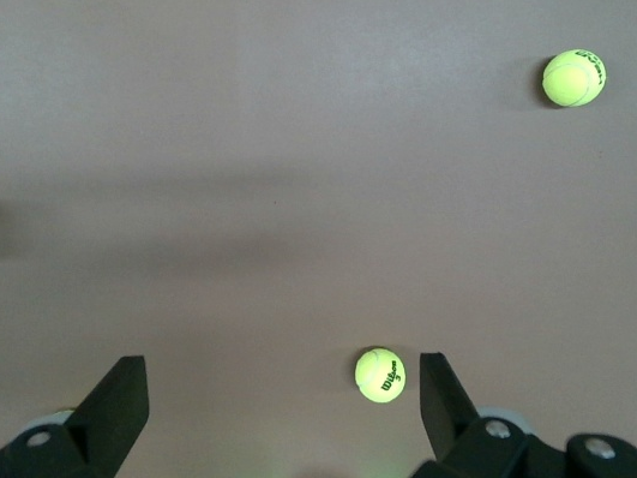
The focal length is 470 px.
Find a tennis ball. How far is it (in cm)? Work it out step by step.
Pixel: (574, 76)
Edges: (567, 52), (580, 105)
Size in pixels = √((580 − 567)² + (105 − 52)²) = 55 px
Real size ≈ 6.4 cm
Depth = focal length × real size / size in pixels = 470 × 6.4 / 55 = 54.7 cm
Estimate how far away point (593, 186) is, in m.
0.615
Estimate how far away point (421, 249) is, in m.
0.636
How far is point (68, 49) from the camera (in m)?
0.599
